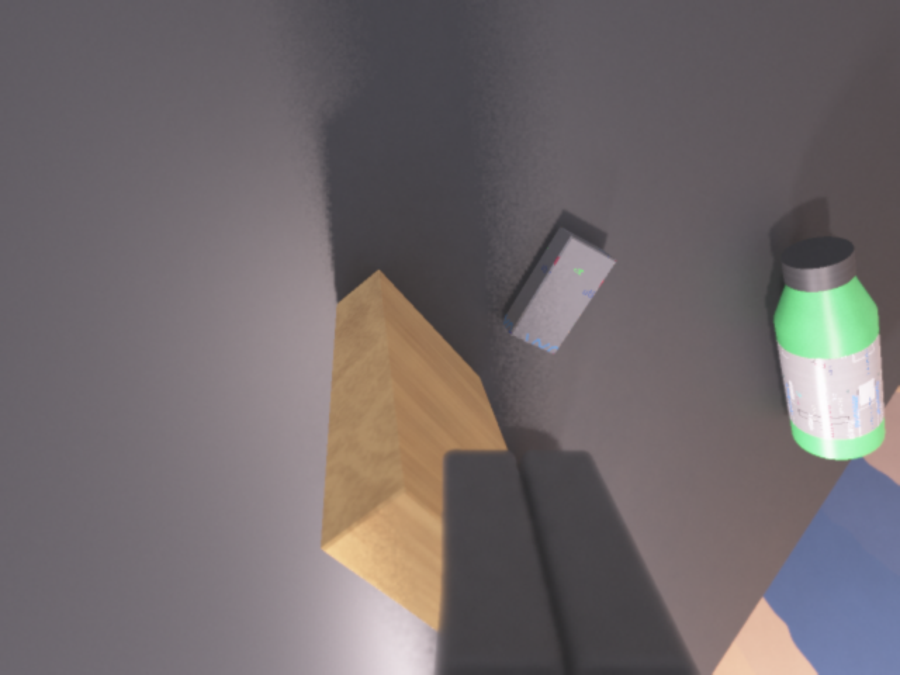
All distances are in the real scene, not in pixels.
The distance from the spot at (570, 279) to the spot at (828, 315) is 13 cm.
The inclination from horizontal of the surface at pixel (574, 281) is 0 degrees.
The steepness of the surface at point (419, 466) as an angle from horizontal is 90 degrees.
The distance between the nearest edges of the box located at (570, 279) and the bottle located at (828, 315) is 8 cm.
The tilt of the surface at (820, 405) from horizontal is 50 degrees.
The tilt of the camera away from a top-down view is 28 degrees.
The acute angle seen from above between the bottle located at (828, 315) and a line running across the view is 67 degrees.
